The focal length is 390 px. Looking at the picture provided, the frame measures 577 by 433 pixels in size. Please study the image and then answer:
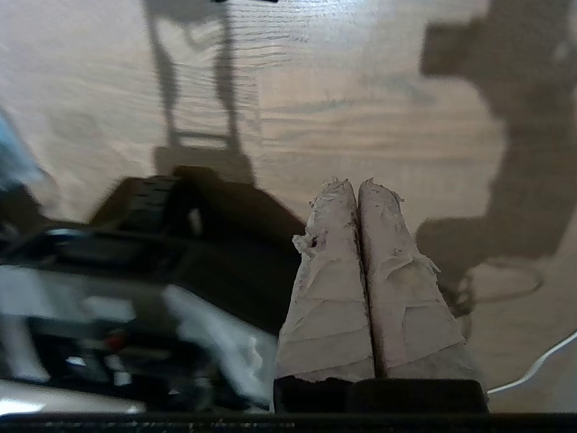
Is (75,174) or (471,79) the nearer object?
(471,79)

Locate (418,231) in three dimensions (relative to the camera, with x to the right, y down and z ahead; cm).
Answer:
(21.5, 2.5, 62.1)

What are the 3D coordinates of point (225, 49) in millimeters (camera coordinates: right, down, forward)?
(-84, -225, 530)

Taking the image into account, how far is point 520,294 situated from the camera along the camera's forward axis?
2.146 ft

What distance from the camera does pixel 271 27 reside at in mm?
498

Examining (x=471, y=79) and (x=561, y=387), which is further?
(x=561, y=387)

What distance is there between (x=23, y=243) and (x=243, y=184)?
12.06 inches

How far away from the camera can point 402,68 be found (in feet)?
1.60

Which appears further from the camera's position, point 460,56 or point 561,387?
point 561,387

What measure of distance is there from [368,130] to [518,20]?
222mm

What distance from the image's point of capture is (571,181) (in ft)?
1.68

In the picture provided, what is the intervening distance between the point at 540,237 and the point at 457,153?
0.20 m

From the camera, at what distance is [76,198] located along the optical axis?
0.77m

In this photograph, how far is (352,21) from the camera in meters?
0.47

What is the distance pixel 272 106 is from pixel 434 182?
0.870ft

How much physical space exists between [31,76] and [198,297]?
1.532 ft

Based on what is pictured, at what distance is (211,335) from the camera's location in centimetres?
46.2

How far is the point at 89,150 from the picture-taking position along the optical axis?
69.0cm

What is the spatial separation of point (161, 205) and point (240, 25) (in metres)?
0.27

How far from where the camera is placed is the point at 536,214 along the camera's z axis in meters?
0.55

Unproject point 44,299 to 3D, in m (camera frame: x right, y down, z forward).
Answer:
(-0.295, 0.100, 0.492)
